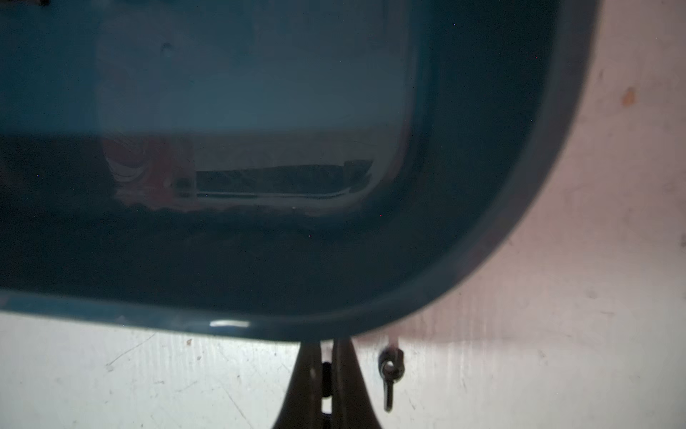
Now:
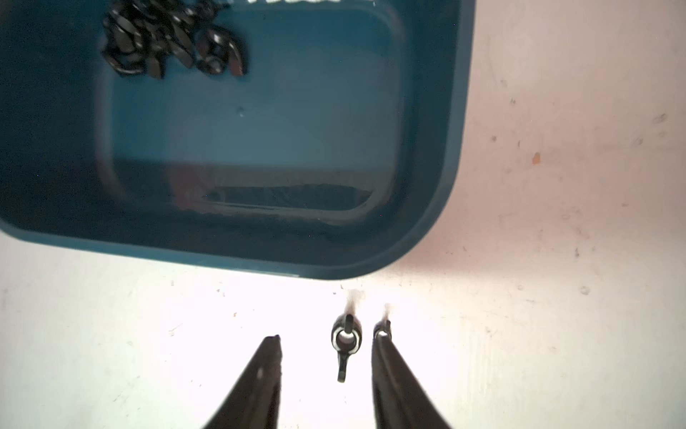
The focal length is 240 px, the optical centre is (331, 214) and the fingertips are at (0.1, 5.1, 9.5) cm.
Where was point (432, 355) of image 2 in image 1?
[461, 390]
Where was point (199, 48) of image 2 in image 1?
out of view
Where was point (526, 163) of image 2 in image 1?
[612, 105]
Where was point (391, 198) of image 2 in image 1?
[403, 169]
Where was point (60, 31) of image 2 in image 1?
out of view
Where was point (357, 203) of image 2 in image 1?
[349, 181]
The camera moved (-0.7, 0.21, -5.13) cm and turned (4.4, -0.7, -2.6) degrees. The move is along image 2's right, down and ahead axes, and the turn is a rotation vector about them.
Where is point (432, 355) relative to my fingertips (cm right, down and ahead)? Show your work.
In image 1: (461, 390)
Lens distortion: small
Corrected for the turn = (461, 390) rotated by (-4.4, 0.7, 2.6) degrees = (464, 428)
Parallax in y = 428 − 355 = 73 px
Pixels from centre = 428 − 214 = 214 px
Depth = (focal length × move down − pixels from centre × move ahead) ÷ parallax = (240 × 0.21 − 214 × (-5.13)) ÷ 73 = (50.4 − (-1097.82)) ÷ 73 = 1148.22 ÷ 73 = 15.7 cm
Right of the camera ≈ 6.7 cm
Down from the camera ≈ 8.5 cm
Offset = (right, down, depth) − fingertips = (6.7, 8.5, 15.7) − (0.1, 5.1, 9.5) = (6.6, 3.4, 6.2) cm
Between the fingers? no
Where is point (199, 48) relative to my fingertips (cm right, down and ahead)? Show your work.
In image 1: out of view, so can't triangulate
Depth ≈ 16.8 cm
Right of the camera ≈ -9.2 cm
Down from the camera ≈ -10.9 cm
Offset = (right, down, depth) − fingertips = (-9.2, -10.9, 16.8) − (0.1, 5.1, 9.5) = (-9.3, -16.0, 7.3) cm
Between the fingers? no
